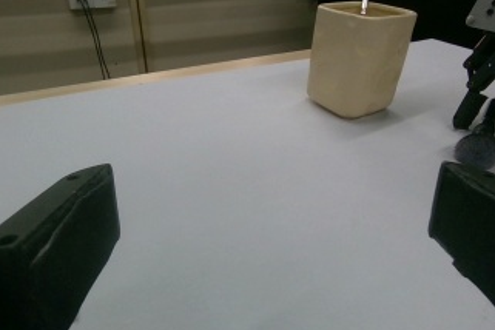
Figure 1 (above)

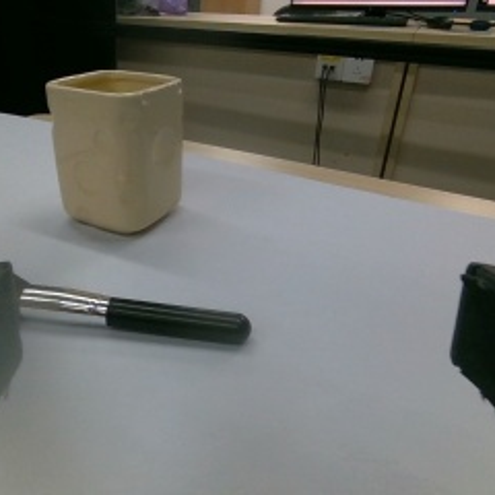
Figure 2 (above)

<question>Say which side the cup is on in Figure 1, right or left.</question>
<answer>Right.</answer>
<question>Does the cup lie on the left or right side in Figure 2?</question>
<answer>Left.</answer>
